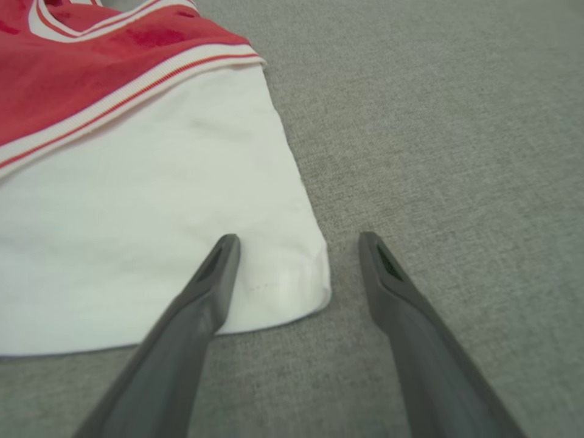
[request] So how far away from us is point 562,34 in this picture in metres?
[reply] 0.175 meters.
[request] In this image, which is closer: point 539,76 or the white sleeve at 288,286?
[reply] The white sleeve at 288,286.
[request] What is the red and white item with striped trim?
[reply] A piece of clothing.
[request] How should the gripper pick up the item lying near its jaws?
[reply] Pinch a fold of fabric gently.
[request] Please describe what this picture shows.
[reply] Two dark gripper fingers are positioned over the edge of a red and white garment with striped trim, which lies on a plain grey surface.
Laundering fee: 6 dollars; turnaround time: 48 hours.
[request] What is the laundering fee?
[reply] 6 dollars
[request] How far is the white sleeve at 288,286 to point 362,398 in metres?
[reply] 0.036 meters.
